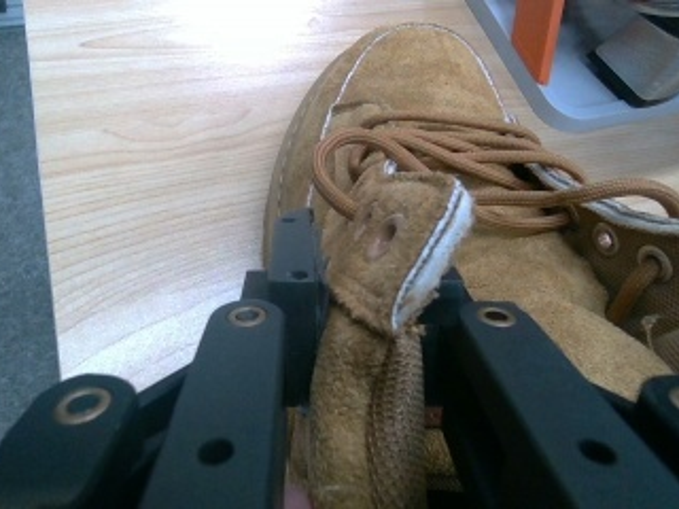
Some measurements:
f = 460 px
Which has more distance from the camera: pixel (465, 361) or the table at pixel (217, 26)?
table at pixel (217, 26)

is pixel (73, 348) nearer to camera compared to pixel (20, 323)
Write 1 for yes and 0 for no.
1

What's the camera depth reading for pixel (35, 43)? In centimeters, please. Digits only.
24.2

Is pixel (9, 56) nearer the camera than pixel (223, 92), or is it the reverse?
pixel (223, 92)

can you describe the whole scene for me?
a brown suede shoe with loose laces and pale trim rests on a light wood-grain surface, with a black gripper pinching a piece of it in the foreground. in the top right there's a grey tray-like object with an orange piece and some dark and grey items by it. a strip of grey floor shows along the left side.

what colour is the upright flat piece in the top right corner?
orange

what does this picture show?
a black gripper is holding part of a brown suede lace-up shoe on a light wood-grain surface.

